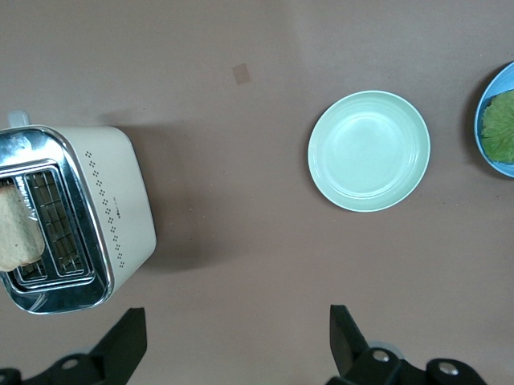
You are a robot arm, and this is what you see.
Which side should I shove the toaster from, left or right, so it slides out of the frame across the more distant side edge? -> left
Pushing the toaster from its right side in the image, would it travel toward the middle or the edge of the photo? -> the edge
